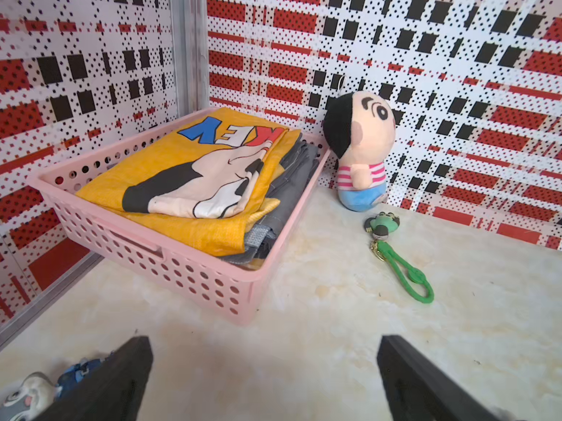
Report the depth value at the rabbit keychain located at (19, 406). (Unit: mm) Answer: 141 mm
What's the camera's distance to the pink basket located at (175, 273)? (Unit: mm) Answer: 227 mm
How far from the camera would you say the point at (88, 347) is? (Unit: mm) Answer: 198 mm
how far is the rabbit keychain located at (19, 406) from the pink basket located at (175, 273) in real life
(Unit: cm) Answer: 12.0 cm
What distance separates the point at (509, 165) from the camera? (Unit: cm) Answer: 44.8 cm
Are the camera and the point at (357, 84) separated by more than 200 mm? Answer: Yes
